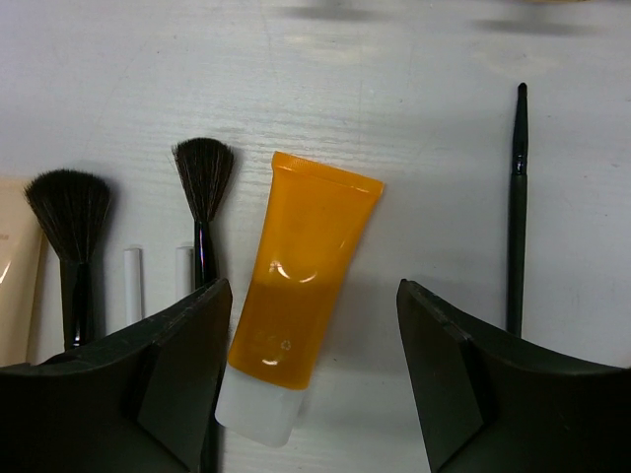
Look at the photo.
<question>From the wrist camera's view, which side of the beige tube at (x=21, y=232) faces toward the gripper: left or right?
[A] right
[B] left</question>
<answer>[A] right</answer>
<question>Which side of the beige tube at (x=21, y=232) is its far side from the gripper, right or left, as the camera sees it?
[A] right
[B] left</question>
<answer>[B] left</answer>
